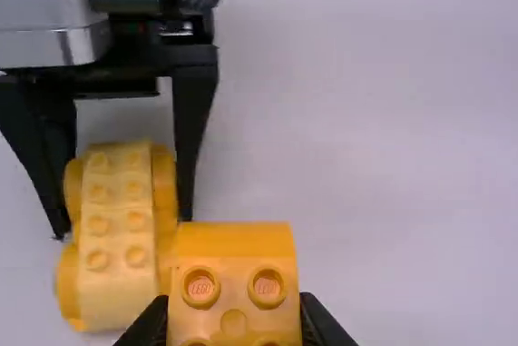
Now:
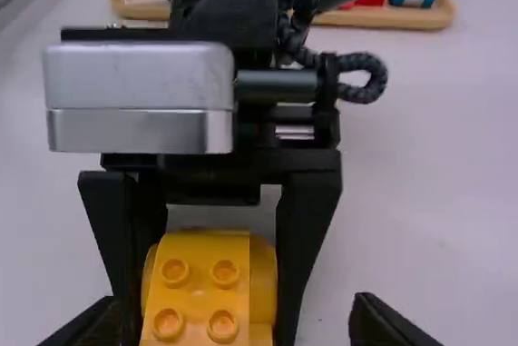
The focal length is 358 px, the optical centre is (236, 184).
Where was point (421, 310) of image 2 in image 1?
[298, 208]
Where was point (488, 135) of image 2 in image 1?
[380, 64]
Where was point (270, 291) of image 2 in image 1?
[170, 196]
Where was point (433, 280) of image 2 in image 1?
[311, 185]
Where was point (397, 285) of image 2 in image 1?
[283, 190]
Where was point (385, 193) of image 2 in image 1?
[284, 115]
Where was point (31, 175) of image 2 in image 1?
out of view
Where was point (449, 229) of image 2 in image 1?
[331, 145]
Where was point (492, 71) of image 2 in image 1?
[397, 0]
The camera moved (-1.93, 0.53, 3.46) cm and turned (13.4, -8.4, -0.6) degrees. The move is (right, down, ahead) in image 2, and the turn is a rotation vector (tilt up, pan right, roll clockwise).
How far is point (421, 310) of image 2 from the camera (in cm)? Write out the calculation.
Same point in image 1: (298, 208)
Lens distortion: small
Corrected for the turn = (298, 208) rotated by (-13.4, 8.4, 0.6) degrees = (358, 299)
Disparity in x = 358 − 421 = -63 px
Pixels from centre = 358 − 236 = 122 px
Depth = (focal length × move right − pixels from centre × move ahead) ÷ disparity = (358 × (-1.93) − 122 × 3.46) ÷ (-63) = (-690.94 − 422.12) ÷ (-63) = -1113.06 ÷ (-63) = 17.7 cm
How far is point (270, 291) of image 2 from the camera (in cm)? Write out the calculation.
Same point in image 1: (170, 196)
Lens distortion: small
Corrected for the turn = (170, 196) rotated by (-13.4, 8.4, 0.6) degrees = (221, 281)
Disparity in x = 221 − 270 = -49 px
Pixels from centre = 221 − 236 = -15 px
Depth = (focal length × move right − pixels from centre × move ahead) ÷ disparity = (358 × (-1.93) − (-15) × 3.46) ÷ (-49) = (-690.94 − (-51.9)) ÷ (-49) = -639.04 ÷ (-49) = 13.0 cm
